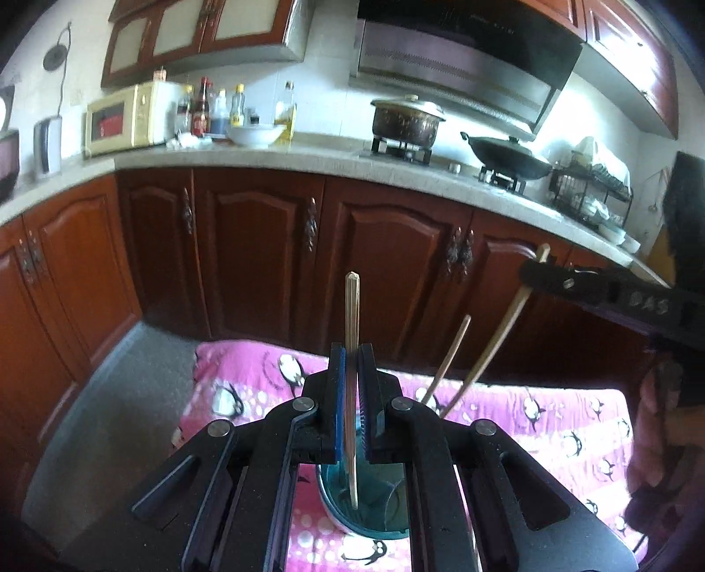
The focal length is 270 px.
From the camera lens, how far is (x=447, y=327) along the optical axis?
33.81 inches

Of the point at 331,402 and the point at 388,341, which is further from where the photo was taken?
the point at 388,341

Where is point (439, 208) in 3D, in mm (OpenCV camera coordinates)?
(239, -208, 662)

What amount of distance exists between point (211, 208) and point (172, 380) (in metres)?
0.668

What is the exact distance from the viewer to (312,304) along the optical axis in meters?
0.860

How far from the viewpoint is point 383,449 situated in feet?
0.216

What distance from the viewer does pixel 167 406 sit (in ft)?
2.468

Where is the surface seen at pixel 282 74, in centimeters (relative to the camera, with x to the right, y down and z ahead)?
(-30.0, -96.6, 91.9)

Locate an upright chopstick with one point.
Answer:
[351,335]

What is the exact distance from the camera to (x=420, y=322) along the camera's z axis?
858mm

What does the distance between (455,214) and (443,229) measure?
57mm

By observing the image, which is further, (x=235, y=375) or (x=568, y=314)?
(x=568, y=314)

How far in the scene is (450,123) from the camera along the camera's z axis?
0.971 m

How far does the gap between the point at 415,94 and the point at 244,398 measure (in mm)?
1223

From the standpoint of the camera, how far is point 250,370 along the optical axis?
34.7 cm

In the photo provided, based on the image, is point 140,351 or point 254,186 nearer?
point 254,186

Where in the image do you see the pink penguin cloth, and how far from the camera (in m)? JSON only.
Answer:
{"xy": [551, 423], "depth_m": 0.325}

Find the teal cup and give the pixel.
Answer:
(379,524)

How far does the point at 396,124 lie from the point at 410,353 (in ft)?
2.517

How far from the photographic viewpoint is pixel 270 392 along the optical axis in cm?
33.5
